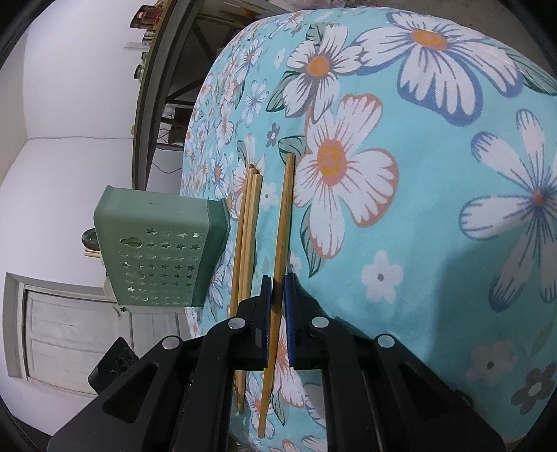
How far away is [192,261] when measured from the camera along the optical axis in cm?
23.4

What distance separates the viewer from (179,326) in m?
1.503

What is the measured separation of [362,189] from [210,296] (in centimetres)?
23.4

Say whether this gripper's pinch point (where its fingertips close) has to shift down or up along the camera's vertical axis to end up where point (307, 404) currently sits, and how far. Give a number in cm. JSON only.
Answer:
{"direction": "down", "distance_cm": 6.1}

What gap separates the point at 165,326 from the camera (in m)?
1.440

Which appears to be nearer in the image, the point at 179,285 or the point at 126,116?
the point at 179,285

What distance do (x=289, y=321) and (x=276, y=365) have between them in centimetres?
5.9

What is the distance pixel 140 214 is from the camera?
0.175m

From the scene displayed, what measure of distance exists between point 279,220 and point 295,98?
0.076 m

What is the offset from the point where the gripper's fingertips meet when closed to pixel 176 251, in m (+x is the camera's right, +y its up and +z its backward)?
(-0.108, 0.014, -0.084)

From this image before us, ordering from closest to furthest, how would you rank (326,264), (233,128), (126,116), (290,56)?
(326,264)
(290,56)
(233,128)
(126,116)

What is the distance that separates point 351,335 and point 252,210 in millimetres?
108

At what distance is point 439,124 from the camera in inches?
1.81

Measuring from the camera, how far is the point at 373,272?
6.8 cm

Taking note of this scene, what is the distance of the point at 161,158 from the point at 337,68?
7.146ft

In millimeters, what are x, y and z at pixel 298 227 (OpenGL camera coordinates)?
(11, 1, -109)

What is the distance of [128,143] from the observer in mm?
1832

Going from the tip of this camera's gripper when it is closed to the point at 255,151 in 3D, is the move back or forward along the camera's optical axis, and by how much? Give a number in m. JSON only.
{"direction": "forward", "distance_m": 0.031}

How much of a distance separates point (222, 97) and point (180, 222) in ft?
0.642

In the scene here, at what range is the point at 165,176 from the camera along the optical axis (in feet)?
6.033

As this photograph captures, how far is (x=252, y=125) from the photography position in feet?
0.549

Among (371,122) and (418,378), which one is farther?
(371,122)

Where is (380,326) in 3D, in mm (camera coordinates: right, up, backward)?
(37, -34, -63)

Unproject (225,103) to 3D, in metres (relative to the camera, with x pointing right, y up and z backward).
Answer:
(-0.064, 0.162, -0.235)

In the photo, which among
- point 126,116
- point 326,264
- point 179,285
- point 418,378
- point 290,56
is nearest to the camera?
point 418,378

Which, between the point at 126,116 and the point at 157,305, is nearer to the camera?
the point at 157,305

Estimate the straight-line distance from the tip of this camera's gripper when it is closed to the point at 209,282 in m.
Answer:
0.160
